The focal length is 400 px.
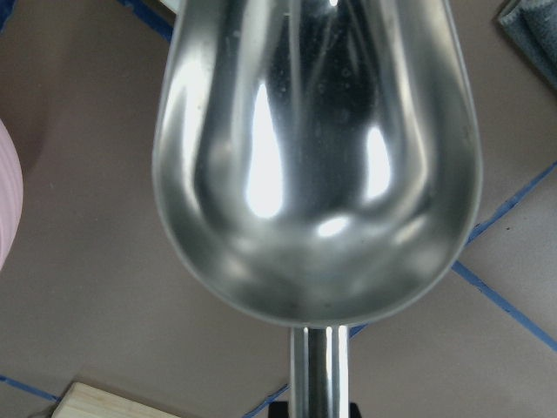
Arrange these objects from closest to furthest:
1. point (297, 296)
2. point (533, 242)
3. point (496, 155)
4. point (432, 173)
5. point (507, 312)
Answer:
point (297, 296), point (432, 173), point (496, 155), point (533, 242), point (507, 312)

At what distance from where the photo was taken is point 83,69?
0.280 m

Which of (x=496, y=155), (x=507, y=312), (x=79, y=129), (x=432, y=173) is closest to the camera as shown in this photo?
(x=432, y=173)

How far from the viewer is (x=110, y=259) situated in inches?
14.18

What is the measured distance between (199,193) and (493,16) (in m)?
0.265

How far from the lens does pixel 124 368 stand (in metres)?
0.431

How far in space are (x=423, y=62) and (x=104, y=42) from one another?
0.715 ft

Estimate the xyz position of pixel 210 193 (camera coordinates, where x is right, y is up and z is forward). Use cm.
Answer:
(-2.2, 0.4, 12.9)

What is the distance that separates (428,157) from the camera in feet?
0.465

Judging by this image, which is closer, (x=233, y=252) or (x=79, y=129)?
(x=233, y=252)

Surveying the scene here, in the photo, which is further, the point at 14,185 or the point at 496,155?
the point at 496,155

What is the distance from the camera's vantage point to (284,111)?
12.7cm

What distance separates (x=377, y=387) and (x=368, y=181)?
1.372 feet

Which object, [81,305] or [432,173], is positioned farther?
[81,305]

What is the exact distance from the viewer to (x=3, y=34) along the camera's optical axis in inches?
10.45

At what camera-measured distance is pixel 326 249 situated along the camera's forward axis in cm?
12.2

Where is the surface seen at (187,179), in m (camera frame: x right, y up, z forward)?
(-0.030, 0.009, 0.132)

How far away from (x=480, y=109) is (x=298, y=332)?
27.3 centimetres

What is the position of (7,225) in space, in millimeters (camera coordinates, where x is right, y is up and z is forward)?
(-169, -11, 249)

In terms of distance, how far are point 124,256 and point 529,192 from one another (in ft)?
1.191

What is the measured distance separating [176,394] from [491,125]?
0.422 meters

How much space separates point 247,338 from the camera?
0.420 metres

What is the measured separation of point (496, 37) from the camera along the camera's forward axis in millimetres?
288
